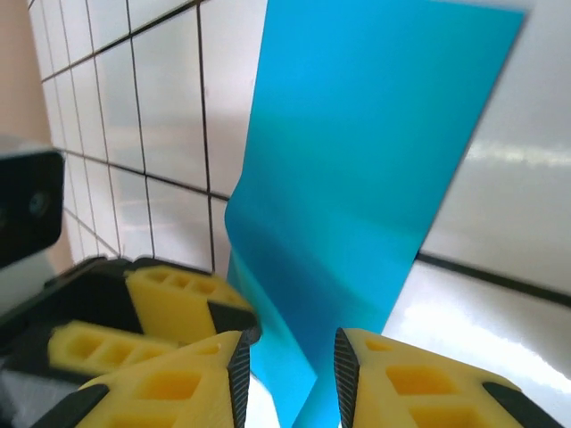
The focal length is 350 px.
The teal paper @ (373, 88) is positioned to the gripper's right.
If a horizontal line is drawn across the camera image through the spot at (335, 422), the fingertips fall above it.
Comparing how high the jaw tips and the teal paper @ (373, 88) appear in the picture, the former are lower.
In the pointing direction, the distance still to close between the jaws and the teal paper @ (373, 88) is 2.0 inches.
